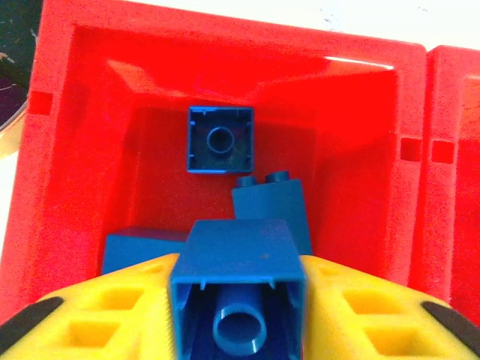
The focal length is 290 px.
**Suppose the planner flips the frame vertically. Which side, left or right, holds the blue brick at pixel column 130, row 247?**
Left.

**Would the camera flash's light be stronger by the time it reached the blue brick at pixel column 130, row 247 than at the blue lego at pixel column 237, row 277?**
No.

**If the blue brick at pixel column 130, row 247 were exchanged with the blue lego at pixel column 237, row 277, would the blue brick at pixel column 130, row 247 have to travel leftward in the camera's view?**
No.

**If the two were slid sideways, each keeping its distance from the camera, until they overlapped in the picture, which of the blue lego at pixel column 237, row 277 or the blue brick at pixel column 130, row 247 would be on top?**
The blue lego.

